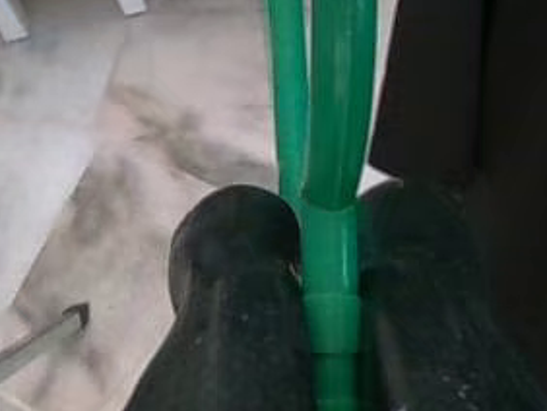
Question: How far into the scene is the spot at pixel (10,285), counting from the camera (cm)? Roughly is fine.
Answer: Maybe 94 cm.

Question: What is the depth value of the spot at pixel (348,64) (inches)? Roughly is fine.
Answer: It's about 3 in away.

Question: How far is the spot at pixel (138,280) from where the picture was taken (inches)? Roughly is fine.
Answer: Maybe 36 in.

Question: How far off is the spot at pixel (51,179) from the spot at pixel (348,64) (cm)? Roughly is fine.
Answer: ~98 cm

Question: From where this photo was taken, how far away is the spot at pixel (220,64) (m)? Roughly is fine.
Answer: Maybe 1.07 m.

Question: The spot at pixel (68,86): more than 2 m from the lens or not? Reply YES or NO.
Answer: NO

